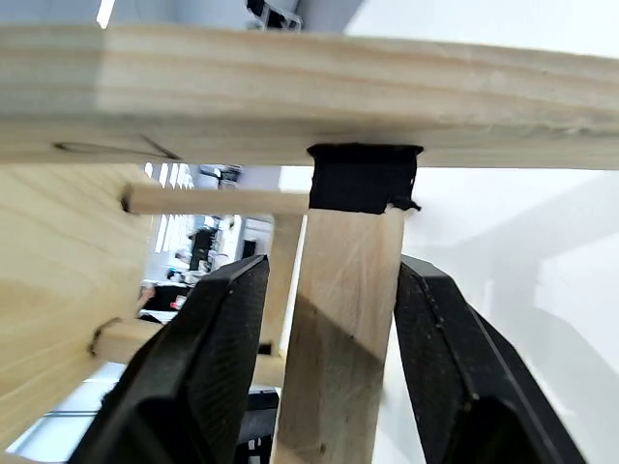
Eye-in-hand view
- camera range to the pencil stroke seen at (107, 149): 3.0 inches
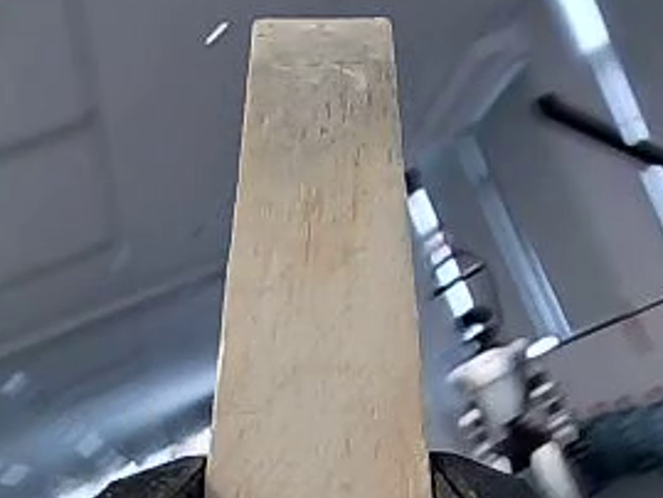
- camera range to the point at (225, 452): 3.4 inches
